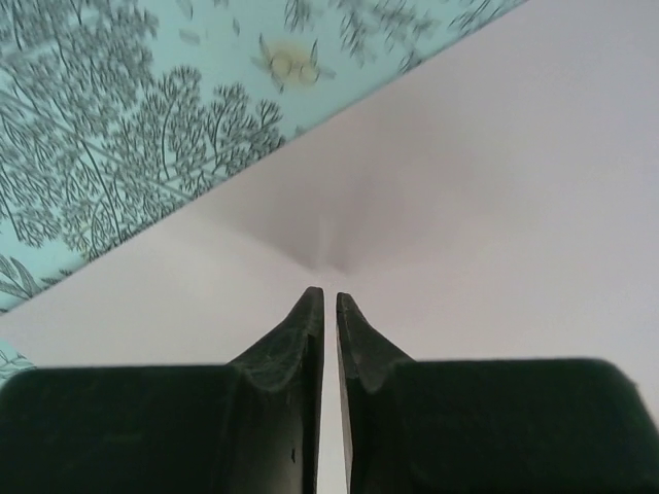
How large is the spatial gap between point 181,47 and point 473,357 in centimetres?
17.3

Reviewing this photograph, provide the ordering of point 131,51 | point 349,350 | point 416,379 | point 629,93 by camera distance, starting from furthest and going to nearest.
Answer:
1. point 629,93
2. point 131,51
3. point 349,350
4. point 416,379

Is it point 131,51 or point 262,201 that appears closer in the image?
point 131,51

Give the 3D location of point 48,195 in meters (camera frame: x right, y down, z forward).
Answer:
(-0.095, -0.018, 0.137)

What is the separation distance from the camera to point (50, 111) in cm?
12.6

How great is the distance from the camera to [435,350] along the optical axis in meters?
0.18

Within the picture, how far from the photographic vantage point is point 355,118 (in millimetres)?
138

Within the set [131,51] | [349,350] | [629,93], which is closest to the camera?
[349,350]

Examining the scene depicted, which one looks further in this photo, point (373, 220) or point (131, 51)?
point (373, 220)

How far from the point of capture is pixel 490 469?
0.03 metres

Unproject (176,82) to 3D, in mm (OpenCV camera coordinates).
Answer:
(-47, -52, 127)

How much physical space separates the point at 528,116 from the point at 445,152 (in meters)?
0.03

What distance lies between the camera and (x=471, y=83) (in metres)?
0.14

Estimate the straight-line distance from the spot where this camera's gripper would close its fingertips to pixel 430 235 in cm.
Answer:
4.8

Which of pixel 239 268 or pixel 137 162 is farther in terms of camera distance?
pixel 239 268

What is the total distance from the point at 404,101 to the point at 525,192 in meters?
0.06

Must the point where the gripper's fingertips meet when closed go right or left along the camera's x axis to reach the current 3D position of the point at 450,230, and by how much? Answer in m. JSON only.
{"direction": "right", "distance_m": 0.048}

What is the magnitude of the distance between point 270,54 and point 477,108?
73 mm

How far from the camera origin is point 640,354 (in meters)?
0.20

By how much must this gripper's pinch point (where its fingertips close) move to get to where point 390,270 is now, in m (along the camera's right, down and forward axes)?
(0.025, -0.010, 0.014)

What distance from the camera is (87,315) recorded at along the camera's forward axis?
0.16 meters

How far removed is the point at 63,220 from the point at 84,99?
0.143 feet

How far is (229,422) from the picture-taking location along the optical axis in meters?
0.04

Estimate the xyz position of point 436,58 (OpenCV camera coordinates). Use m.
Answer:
(0.036, -0.063, 0.132)

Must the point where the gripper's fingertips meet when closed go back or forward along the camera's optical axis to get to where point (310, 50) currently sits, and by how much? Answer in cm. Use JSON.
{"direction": "back", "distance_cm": 2.2}

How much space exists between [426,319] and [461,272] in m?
0.03

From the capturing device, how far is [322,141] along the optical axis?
13.9 cm
